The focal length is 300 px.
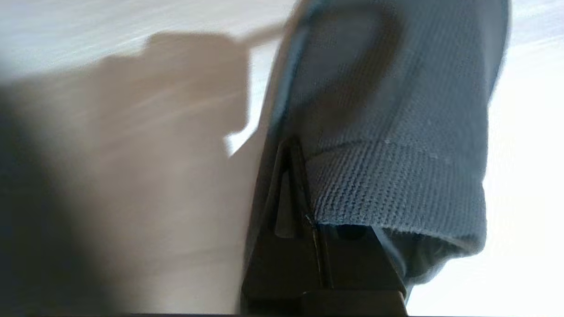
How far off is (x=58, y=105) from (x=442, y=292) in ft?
0.70

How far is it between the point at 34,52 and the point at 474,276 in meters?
0.24

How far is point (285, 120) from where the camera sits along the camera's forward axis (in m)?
0.14

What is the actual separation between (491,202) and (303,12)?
0.455 ft

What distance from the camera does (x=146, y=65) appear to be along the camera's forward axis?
128 mm

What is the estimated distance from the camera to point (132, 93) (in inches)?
5.09

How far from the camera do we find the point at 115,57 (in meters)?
0.13

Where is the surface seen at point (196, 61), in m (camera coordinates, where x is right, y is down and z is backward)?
(-0.038, -0.043, -0.131)

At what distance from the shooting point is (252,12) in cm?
13.2

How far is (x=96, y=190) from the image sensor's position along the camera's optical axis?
13.7cm

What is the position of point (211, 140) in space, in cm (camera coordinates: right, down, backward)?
(-3.3, -0.8, -14.0)

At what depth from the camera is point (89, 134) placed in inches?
5.20

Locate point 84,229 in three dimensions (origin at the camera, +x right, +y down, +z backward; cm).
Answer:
(-9.4, 3.4, -14.1)

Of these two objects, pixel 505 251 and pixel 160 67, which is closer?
pixel 160 67

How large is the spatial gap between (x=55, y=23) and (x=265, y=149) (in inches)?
4.11

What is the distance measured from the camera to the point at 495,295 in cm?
16.5

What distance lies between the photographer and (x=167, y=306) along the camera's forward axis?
154 millimetres

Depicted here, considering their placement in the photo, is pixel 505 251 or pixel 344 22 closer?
pixel 344 22

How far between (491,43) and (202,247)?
0.17m

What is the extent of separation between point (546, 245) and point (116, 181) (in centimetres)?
23.0
